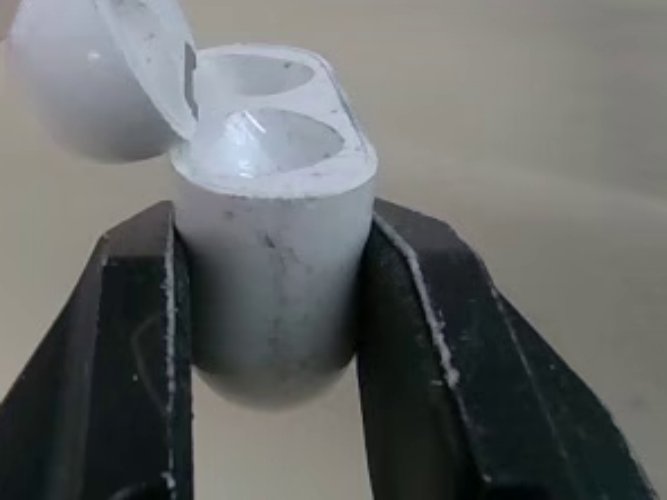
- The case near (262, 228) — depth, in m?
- approx. 0.080 metres
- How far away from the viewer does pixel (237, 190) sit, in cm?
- approx. 7.9 centimetres
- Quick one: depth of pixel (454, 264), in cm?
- approx. 8.1 centimetres
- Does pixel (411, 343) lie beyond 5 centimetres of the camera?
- yes
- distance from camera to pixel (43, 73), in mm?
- approx. 78 millimetres
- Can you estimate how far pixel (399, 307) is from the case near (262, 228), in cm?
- approx. 1.4 centimetres
